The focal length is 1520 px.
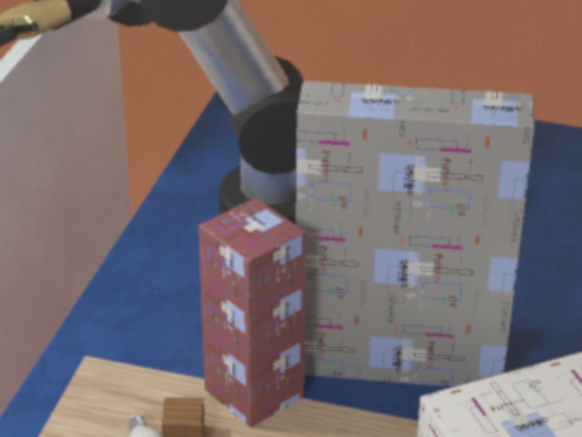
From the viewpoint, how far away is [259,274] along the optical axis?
1.354 m

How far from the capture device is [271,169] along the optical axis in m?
1.647

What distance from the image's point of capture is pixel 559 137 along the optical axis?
6.132ft

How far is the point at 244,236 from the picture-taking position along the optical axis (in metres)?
1.364

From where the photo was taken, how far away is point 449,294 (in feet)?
4.717

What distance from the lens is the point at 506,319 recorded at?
4.750 feet

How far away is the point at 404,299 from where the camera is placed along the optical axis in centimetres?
144.7

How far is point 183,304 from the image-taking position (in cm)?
160.6

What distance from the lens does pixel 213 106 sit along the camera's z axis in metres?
1.924
